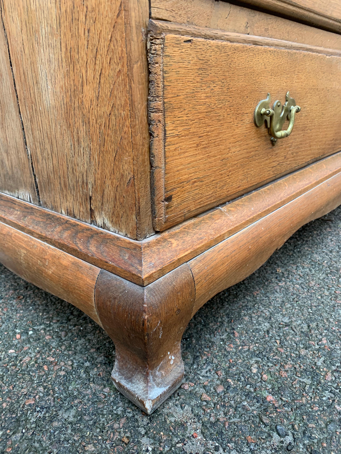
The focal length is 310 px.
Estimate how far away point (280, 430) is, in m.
0.518
